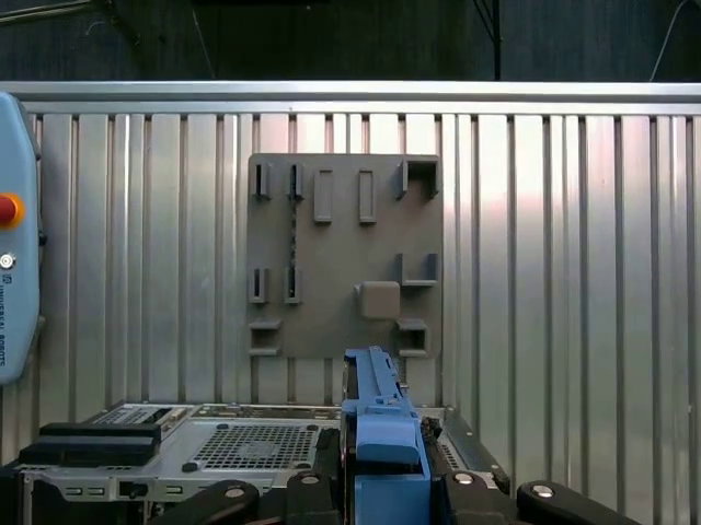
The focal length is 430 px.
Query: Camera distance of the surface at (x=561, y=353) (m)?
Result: 0.470 metres.
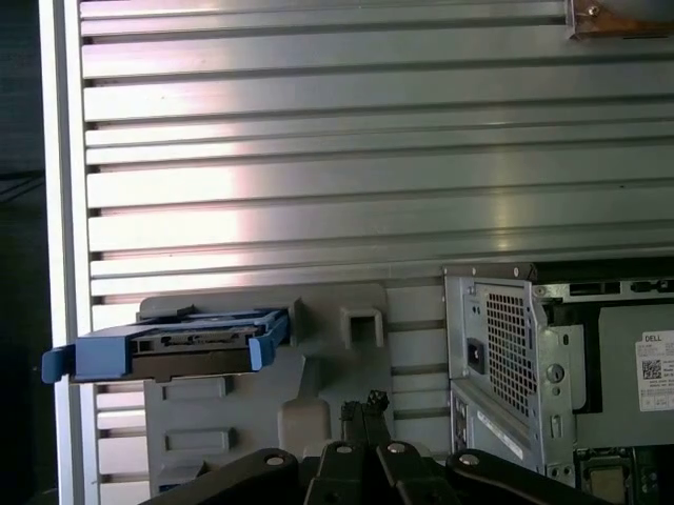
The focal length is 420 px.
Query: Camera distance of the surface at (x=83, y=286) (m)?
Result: 0.372 metres.
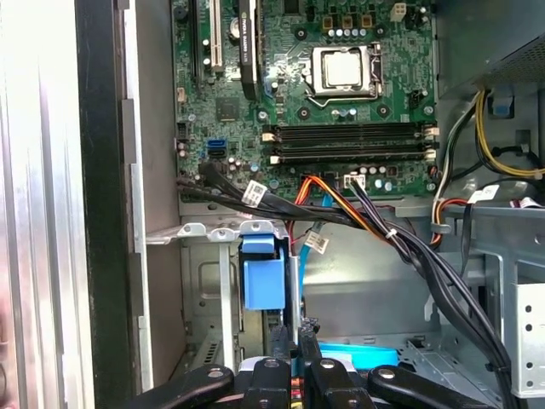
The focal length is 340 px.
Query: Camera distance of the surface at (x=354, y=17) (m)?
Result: 0.317 metres.
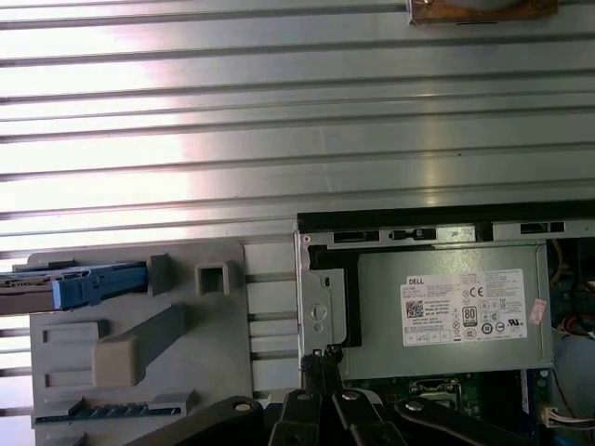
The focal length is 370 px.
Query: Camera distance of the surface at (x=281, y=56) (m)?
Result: 0.384 metres.
